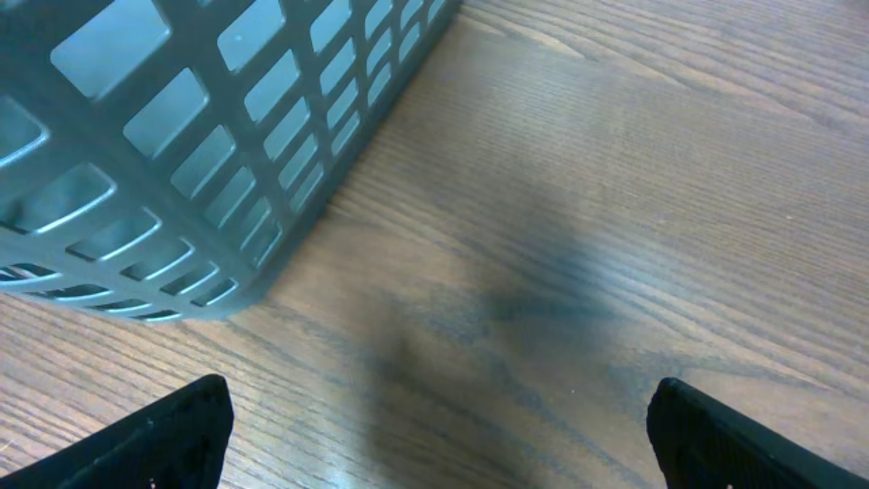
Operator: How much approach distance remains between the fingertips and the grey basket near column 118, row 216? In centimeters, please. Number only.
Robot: 3.4
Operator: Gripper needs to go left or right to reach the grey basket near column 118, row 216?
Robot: left
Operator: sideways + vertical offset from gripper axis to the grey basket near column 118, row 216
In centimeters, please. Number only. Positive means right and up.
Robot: [-8.1, 2.9]
